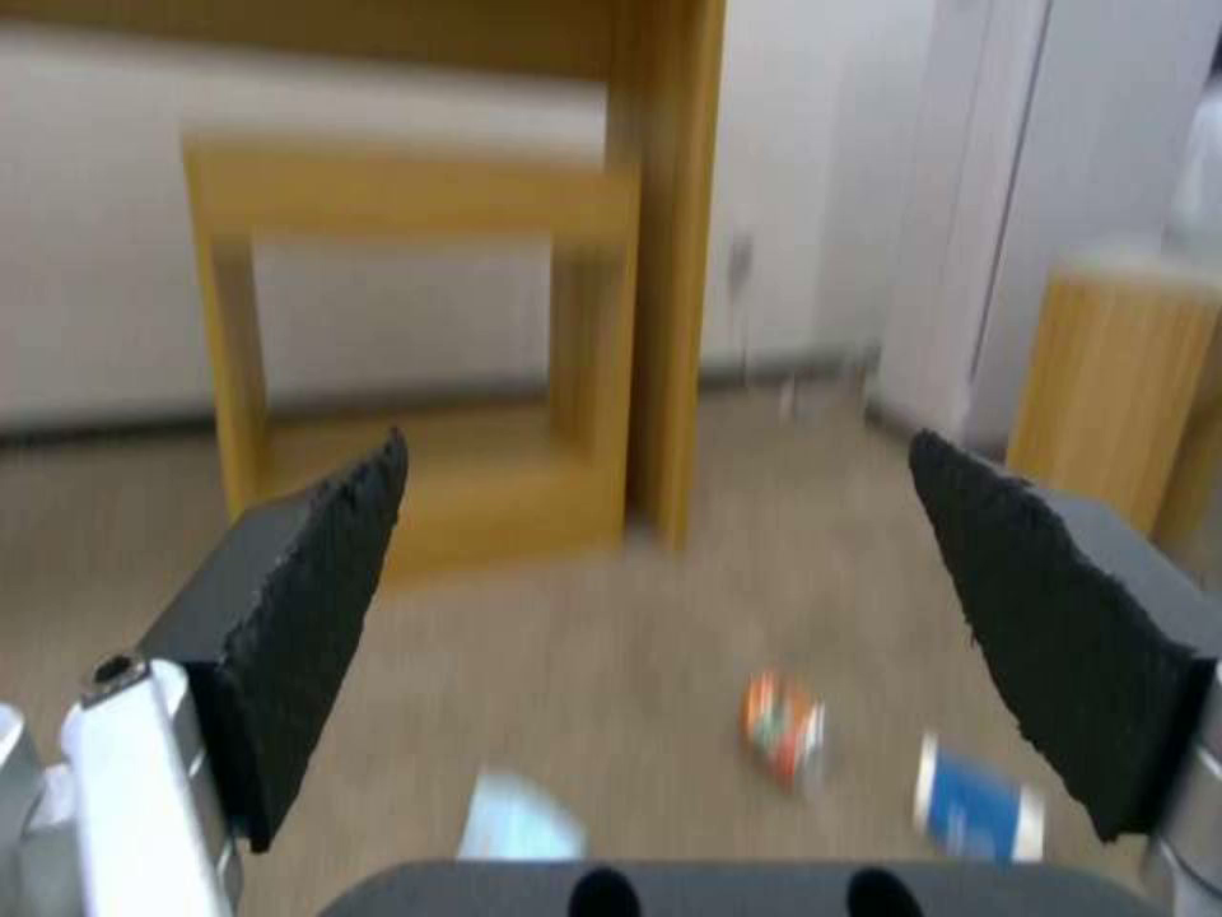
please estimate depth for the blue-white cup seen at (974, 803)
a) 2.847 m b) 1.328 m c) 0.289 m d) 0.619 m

d)

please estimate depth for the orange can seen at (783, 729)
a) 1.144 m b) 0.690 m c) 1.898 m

b)

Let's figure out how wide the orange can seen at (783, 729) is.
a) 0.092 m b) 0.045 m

a)

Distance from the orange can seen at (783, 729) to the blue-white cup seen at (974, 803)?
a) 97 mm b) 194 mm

b)

